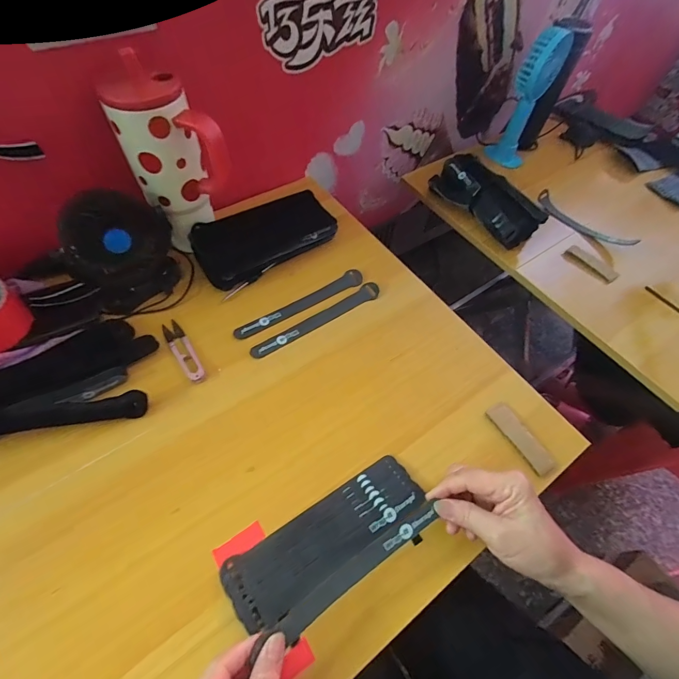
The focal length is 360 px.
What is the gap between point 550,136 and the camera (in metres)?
0.870

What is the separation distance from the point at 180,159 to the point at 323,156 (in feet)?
0.931

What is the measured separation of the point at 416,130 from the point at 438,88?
0.077m

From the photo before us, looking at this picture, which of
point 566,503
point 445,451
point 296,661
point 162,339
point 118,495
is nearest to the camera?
point 296,661

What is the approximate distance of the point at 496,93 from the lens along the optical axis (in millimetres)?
759

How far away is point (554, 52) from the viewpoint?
585 mm

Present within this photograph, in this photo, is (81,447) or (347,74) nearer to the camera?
(81,447)

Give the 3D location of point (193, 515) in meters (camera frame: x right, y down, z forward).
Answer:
(-0.146, 0.175, 0.360)

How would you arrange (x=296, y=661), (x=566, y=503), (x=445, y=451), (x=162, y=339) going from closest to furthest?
(x=296, y=661), (x=445, y=451), (x=162, y=339), (x=566, y=503)

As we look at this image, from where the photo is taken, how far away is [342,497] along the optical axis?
37.5 cm

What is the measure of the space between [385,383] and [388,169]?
0.518 m

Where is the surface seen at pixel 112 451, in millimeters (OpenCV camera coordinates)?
(-238, 117, 380)

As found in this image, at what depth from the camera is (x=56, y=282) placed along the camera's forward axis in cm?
48.6

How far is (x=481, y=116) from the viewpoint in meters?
0.795

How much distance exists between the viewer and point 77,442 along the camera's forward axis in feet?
1.248

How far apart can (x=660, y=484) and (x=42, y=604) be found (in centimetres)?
132.7

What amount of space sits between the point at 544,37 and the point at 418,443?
0.671 meters

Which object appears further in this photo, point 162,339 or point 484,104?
point 484,104

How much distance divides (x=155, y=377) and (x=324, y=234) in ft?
1.004

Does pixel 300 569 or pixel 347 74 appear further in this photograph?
pixel 347 74

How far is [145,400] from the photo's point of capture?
0.408 meters

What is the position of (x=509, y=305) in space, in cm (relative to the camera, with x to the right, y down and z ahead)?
(54.2, -10.8, 115.3)

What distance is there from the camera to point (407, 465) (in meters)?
0.408
